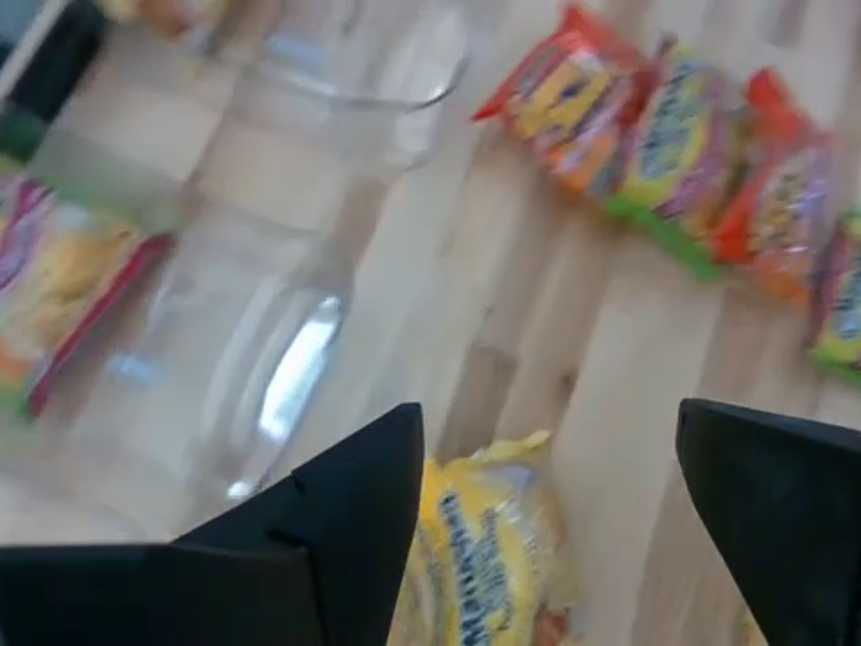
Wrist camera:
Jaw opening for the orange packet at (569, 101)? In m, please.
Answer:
Around 0.091 m across.
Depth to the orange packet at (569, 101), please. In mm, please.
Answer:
Around 419 mm.
